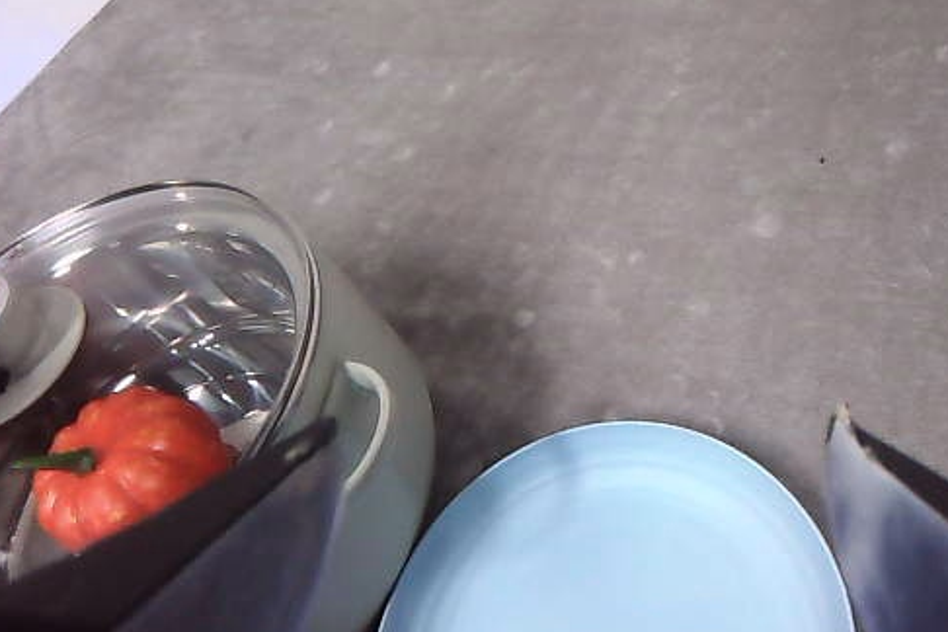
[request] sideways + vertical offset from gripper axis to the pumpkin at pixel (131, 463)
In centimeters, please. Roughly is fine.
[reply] Left 20 centimeters, then down 15 centimeters.
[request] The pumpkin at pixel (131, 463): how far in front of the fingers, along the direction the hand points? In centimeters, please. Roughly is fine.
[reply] 21 centimeters.
